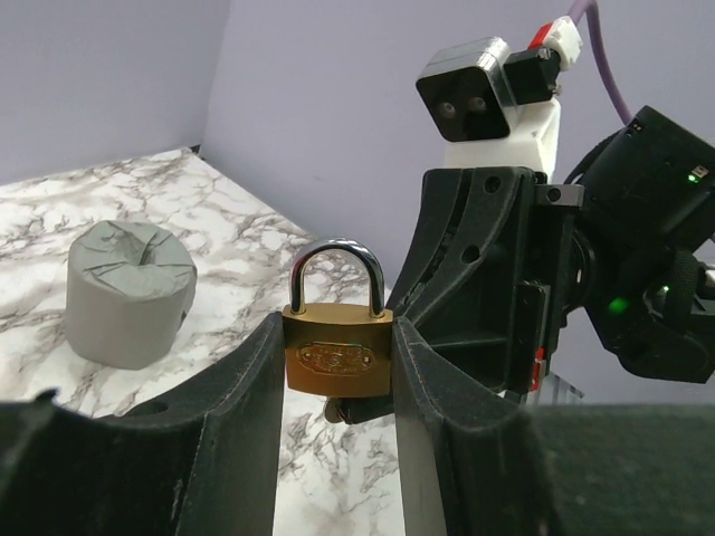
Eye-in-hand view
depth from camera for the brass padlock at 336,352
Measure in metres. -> 0.142 m
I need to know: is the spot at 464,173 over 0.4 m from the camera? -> no
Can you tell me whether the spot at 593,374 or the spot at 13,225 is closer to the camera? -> the spot at 13,225
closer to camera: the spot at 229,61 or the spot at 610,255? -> the spot at 610,255
